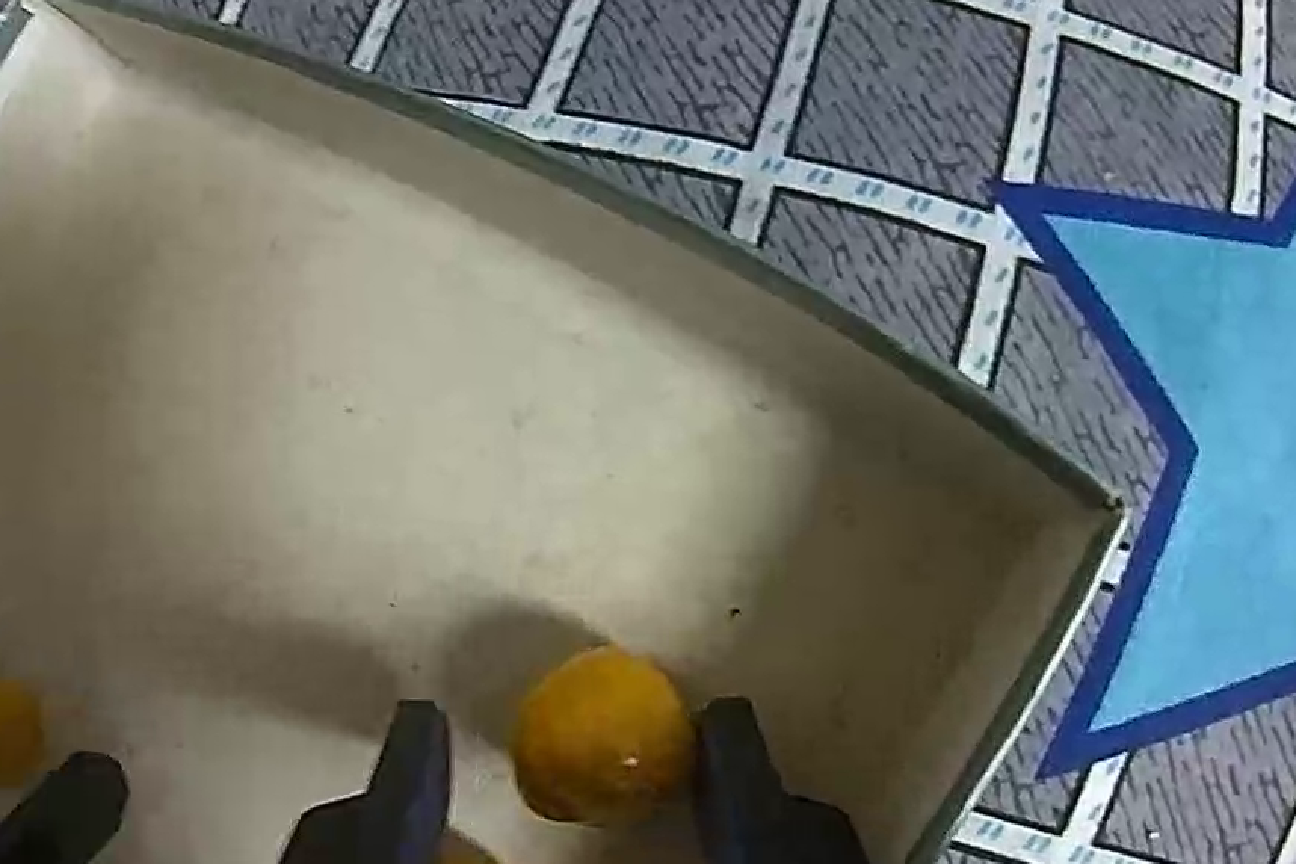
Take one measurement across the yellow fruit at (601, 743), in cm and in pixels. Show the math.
Actual size: about 2.4 cm
Edge pixels: (601, 647), (601, 823)
Size in pixels = 823 - 647 = 176 px
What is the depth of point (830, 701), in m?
0.13
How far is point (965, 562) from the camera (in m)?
0.12
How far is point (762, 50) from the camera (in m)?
0.14
